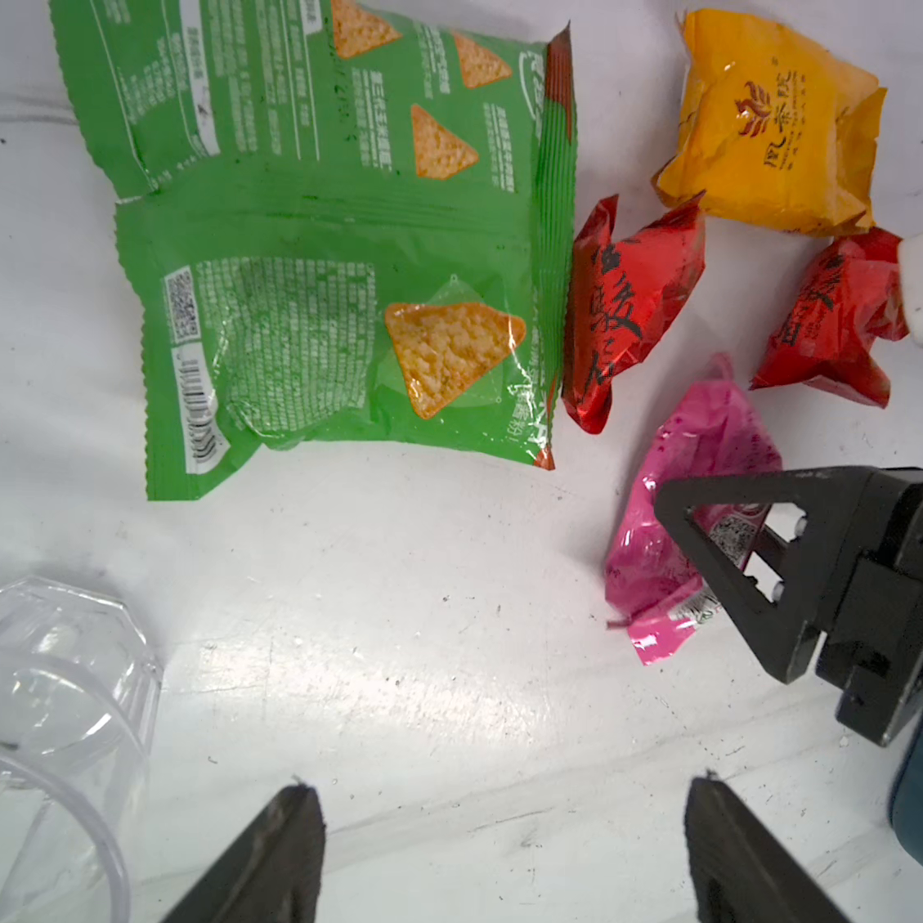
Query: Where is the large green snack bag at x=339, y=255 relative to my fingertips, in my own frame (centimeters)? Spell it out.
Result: left: three centimetres, up: seven centimetres, forward: nine centimetres
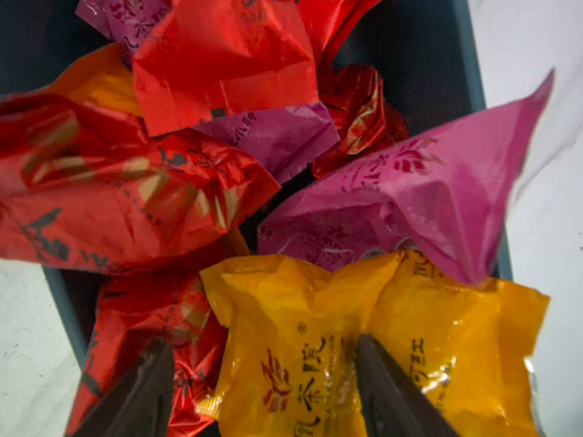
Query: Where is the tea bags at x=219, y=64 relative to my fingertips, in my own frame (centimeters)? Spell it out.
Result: left: one centimetre, up: eight centimetres, forward: two centimetres
